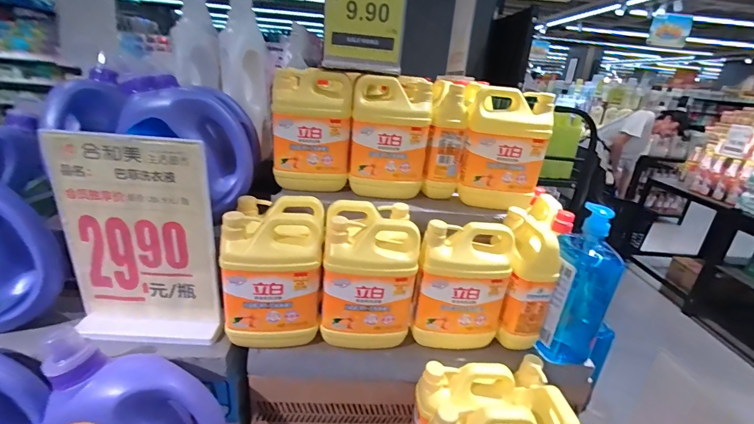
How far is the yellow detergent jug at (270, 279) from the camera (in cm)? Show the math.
Edges: (278, 213), (278, 347)
True size ≈ 21.1 cm
Apparent size = 347 − 213 = 134 px
Focal length ≈ 350 px
Distance from the camera = focal length × true size ÷ apparent size = 350 × 21.1 ÷ 134 = 55.1 cm
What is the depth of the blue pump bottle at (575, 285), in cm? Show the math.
Edges: (600, 204), (566, 364)
True size ≈ 26.9 cm
Apparent size = √((600 − 566)² + (364 − 204)²) = 164 px
Distance from the camera = focal length × true size ÷ apparent size = 350 × 26.9 ÷ 164 = 57.4 cm
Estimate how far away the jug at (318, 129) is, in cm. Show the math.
Edges: (316, 68), (306, 191)
True size ≈ 24.1 cm
Apparent size = √((316 − 306)² + (191 − 68)²) = 123 px
Distance from the camera = focal length × true size ÷ apparent size = 350 × 24.1 ÷ 123 = 68.6 cm
